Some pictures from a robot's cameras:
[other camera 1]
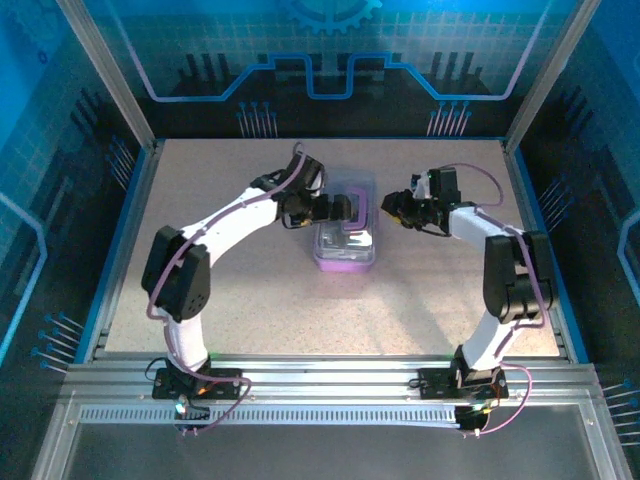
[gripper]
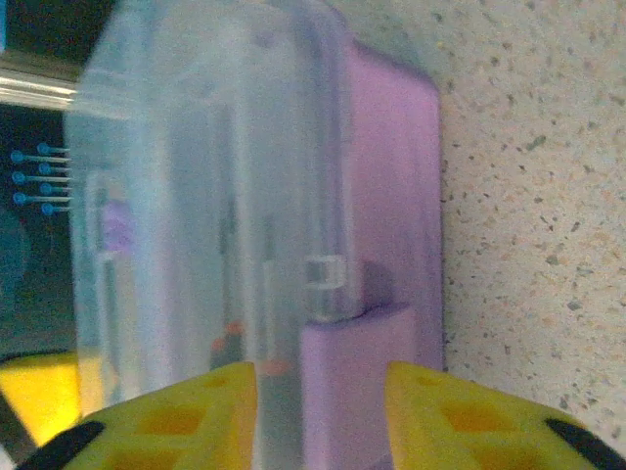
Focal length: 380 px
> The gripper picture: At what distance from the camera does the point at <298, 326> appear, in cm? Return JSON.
{"answer_cm": 12.0}
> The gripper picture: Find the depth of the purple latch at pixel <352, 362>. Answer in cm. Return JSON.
{"answer_cm": 11.6}
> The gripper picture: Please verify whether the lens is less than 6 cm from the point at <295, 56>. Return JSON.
{"answer": false}
